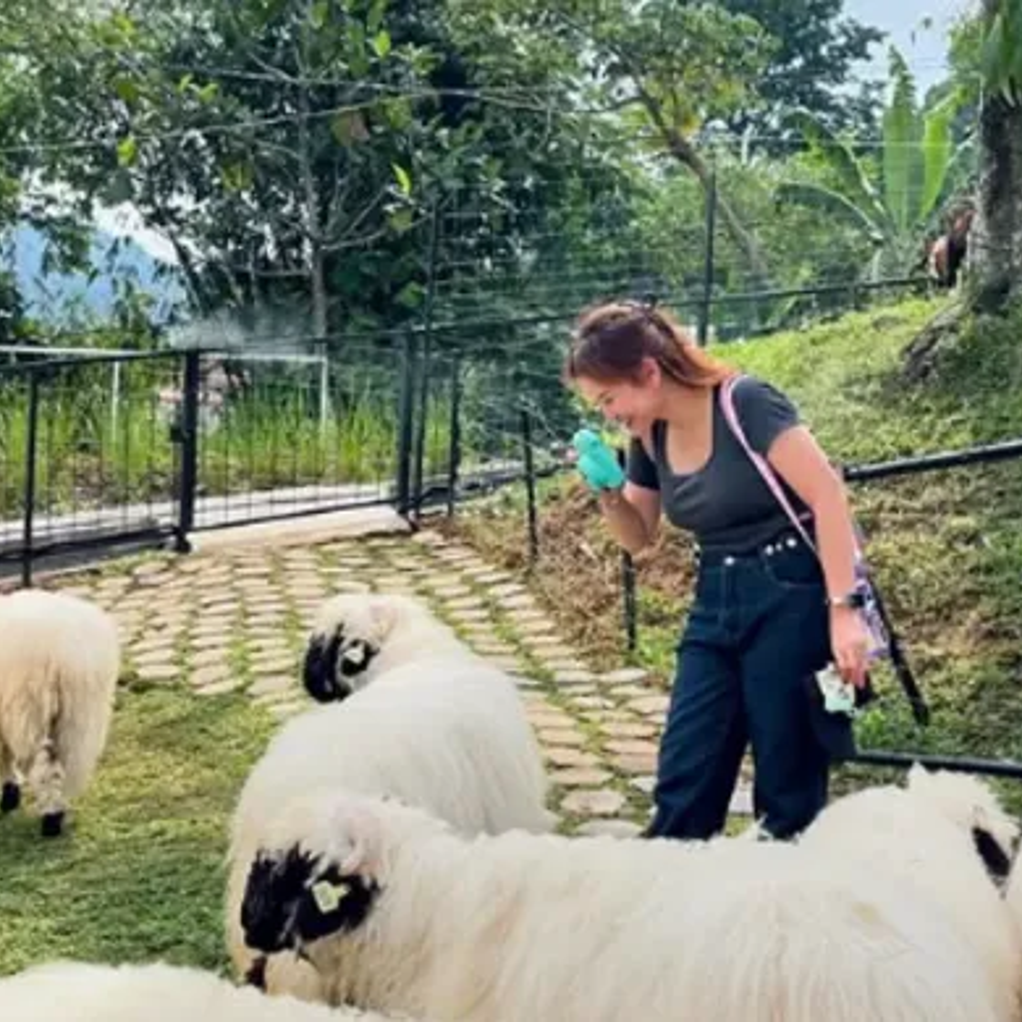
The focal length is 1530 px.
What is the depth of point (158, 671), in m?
6.680
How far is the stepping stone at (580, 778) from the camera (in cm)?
509.0
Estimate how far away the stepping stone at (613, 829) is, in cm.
451.2
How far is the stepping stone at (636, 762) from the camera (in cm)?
526.2
